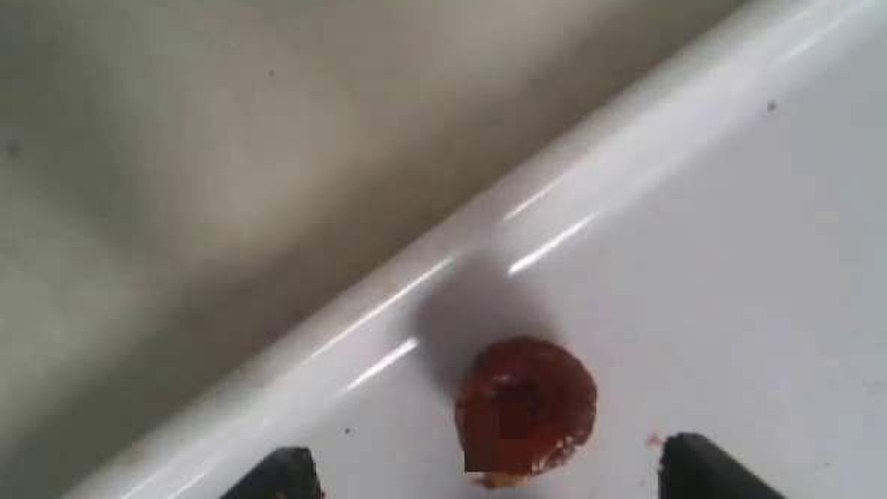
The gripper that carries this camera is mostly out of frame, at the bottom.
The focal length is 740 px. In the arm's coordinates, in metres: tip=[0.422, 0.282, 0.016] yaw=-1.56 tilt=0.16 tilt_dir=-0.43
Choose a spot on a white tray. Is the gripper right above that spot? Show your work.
White tray: pixel (737, 245)
Going straight down, the gripper lands at: (480, 465)
Gap right in the image ≈ 0.053 m
Gap up in the image ≈ 0.037 m
Image right, in the arm's axes = (cos(yaw), sin(yaw)) = (cos(-1.56), sin(-1.56)) = (0.011, -1.000)
Image up, in the arm's axes = (-sin(yaw), cos(yaw)) = (1.000, 0.011)
Move = gap right * image right + gap up * image up = 0.053 * (0.011, -1.000) + 0.037 * (1.000, 0.011) = (0.038, -0.053) m
Goal = tip + move = (0.422, 0.282) + (0.038, -0.053) = (0.460, 0.229) m
Distance to move = sqrt(0.038^2 + (-0.053)^2) = 0.065 m
Lined up (within 0.02 m)? 0.065 >= 0.02, so no
